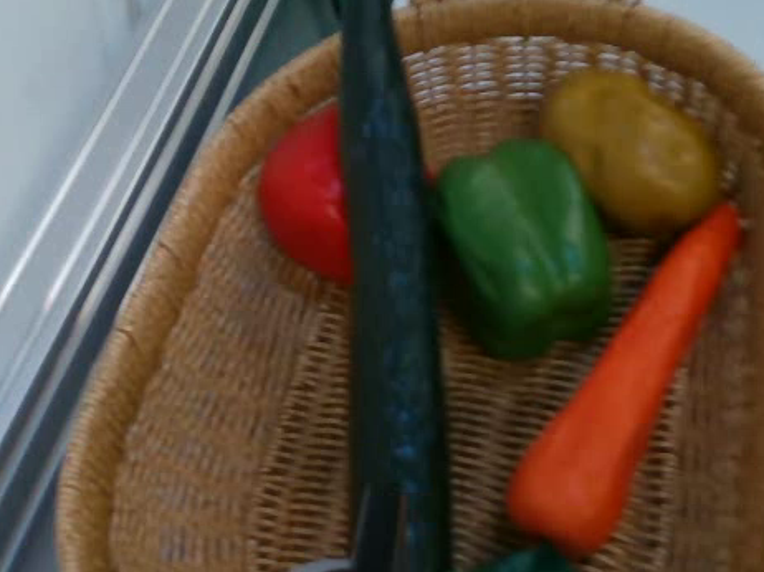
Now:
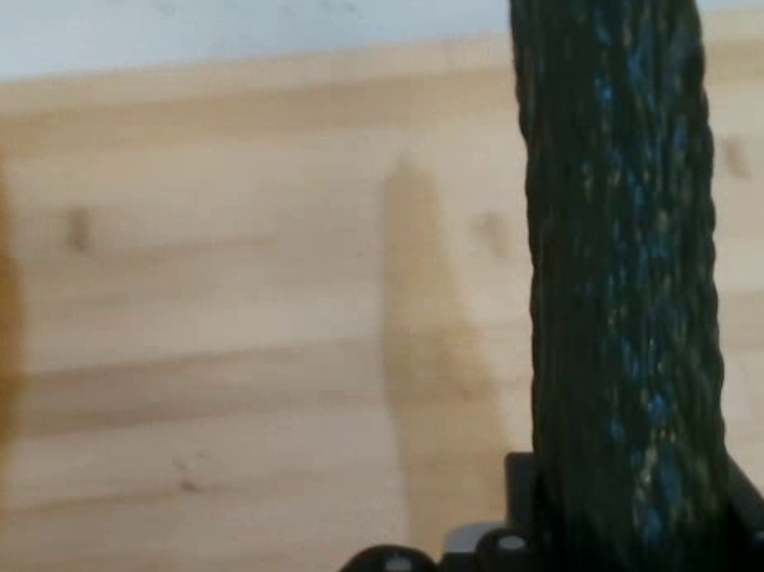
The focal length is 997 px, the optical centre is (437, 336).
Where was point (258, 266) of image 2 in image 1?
out of view
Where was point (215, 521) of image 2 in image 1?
out of view
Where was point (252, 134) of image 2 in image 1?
out of view
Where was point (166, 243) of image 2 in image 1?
out of view
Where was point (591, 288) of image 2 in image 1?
out of view
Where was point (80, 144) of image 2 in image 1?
out of view
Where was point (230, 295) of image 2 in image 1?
out of view
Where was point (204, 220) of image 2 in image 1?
out of view
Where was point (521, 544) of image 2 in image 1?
on the gripper
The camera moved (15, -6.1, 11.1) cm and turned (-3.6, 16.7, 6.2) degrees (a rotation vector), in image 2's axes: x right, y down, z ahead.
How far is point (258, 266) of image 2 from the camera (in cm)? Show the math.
Same point in image 1: out of view, so can't triangulate
Depth ≈ 37.6 cm
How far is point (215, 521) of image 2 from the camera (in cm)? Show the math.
Same point in image 1: out of view, so can't triangulate
Depth ≈ 32.7 cm
